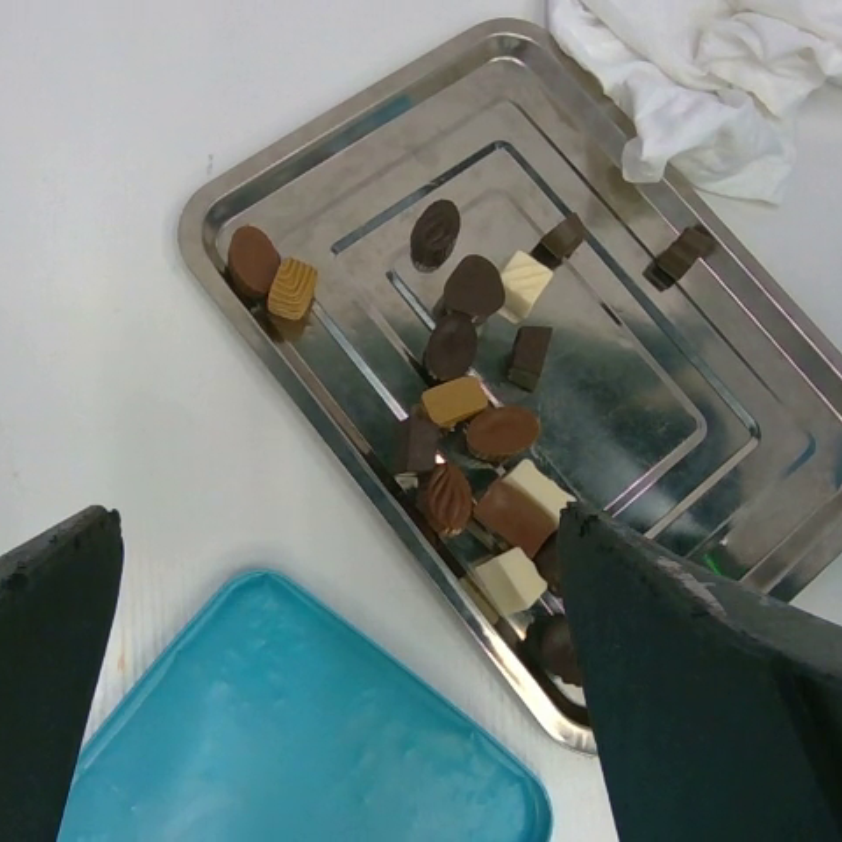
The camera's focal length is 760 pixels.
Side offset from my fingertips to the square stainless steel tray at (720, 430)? Just about 7.9 inches to the right.
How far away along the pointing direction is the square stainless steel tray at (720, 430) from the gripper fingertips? I'd say 6.7 inches.
